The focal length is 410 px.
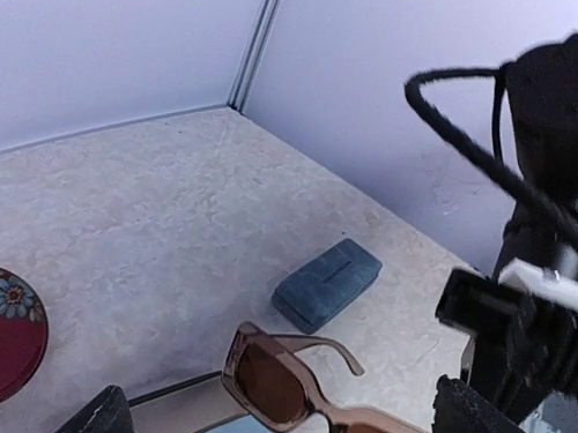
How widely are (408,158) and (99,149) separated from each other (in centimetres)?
56.8

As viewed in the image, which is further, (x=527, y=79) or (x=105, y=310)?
(x=105, y=310)

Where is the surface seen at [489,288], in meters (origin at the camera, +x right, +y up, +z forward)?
(0.097, -0.035, 0.180)

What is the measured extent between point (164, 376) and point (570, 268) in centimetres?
32.6

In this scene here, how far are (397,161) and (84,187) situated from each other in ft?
1.898

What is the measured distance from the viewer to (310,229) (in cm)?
60.9

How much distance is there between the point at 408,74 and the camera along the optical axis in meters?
0.724

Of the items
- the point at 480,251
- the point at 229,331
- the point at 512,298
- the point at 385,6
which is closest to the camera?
the point at 512,298

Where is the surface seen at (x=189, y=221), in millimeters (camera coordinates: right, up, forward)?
(-131, -6, 527)

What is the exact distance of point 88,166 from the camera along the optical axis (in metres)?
0.538

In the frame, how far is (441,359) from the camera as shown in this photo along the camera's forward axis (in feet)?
1.555

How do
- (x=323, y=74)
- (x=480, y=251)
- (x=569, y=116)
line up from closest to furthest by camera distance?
(x=569, y=116), (x=480, y=251), (x=323, y=74)

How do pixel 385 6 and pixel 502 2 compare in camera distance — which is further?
pixel 385 6

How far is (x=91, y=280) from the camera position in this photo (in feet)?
1.280

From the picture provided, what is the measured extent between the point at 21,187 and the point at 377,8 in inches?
27.10

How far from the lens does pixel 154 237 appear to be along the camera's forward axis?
1.567 feet

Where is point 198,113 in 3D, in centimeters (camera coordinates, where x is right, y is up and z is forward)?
(-18.5, 21.0, 80.2)

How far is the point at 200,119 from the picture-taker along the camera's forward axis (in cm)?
78.6

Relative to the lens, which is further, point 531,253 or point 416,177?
point 416,177

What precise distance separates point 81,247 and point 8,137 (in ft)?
0.857

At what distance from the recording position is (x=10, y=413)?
0.247 m

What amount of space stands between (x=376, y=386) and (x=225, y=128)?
566 millimetres

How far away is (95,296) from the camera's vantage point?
377 millimetres
